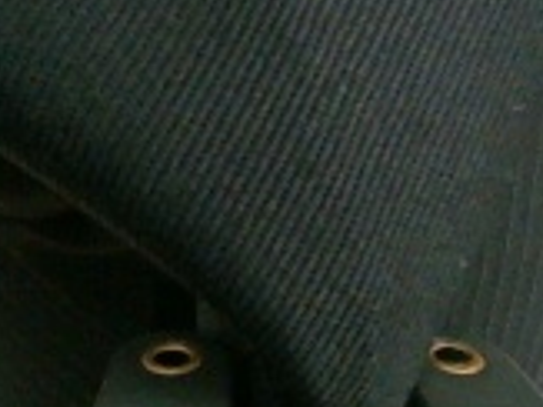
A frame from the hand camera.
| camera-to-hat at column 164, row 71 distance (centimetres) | 6.4 |
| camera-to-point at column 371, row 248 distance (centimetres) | 6.8 |
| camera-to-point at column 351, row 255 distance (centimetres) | 6.8 |
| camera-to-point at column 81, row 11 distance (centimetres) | 6.3 |
